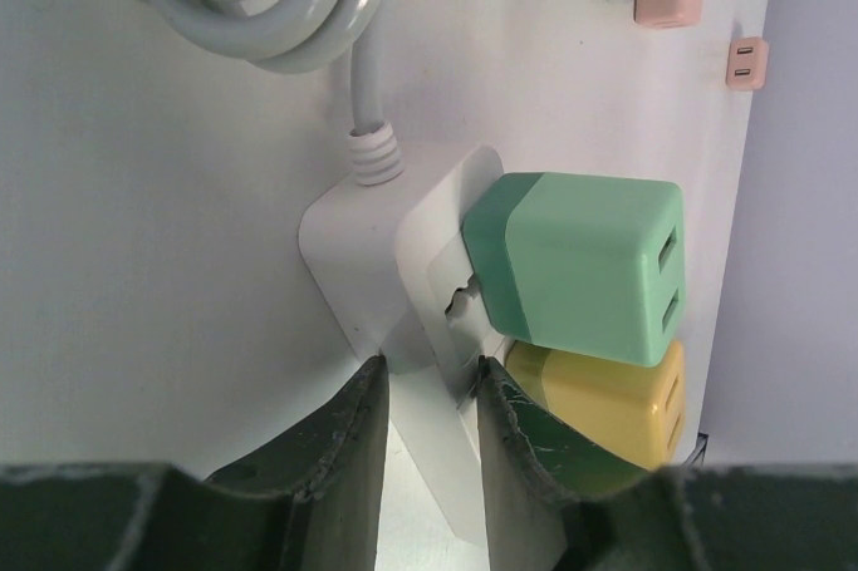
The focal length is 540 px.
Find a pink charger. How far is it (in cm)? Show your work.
Location: (746, 62)
Endpoints: (744, 90), (750, 38)
Size in pixels = √((750 - 744)² + (90 - 38)²) = 52 px
Real size ≈ 4.4 cm
Depth = focal length × real size / size in pixels = 540 × 4.4 / 52 = 45.7 cm
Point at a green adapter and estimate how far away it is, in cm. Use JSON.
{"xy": [573, 237], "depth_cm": 11.3}
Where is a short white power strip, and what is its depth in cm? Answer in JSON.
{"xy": [381, 241], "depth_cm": 11.6}
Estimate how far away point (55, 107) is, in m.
0.09
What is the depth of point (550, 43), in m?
0.22
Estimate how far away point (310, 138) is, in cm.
12.9
